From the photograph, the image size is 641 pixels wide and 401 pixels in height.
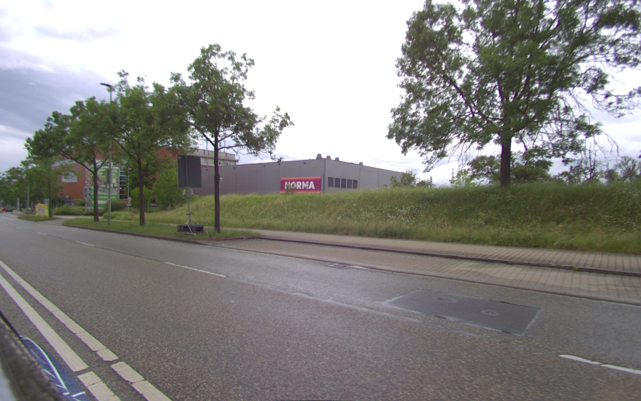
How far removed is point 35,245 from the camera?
14455 mm

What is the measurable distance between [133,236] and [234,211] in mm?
9970

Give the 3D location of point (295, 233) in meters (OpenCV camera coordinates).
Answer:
(-1.08, 1.79, 18.16)

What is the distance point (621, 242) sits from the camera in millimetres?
9805

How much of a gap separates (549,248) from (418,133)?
26.5 feet

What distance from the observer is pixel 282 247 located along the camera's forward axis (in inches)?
514

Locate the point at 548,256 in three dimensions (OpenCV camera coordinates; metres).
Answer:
(6.47, 1.55, 9.24)

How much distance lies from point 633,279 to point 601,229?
3570mm

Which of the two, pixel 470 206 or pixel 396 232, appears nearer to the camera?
pixel 396 232

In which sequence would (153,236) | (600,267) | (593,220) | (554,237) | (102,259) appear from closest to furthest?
(600,267) → (102,259) → (554,237) → (593,220) → (153,236)

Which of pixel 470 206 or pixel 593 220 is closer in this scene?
pixel 593 220

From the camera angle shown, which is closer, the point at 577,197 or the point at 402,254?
the point at 402,254

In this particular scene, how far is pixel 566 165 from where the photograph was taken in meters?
12.4

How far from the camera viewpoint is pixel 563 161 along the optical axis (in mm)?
12449

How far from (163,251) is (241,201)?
59.5 feet

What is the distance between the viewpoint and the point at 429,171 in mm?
18679

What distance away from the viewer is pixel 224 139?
16426mm

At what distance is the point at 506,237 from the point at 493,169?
39.5 metres

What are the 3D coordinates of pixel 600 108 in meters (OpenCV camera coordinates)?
(11.42, -3.53, 13.35)

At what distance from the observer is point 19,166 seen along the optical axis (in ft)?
133

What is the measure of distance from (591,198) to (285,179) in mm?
67380

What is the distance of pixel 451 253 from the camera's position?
10.2 meters

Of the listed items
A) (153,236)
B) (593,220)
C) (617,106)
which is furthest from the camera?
(153,236)
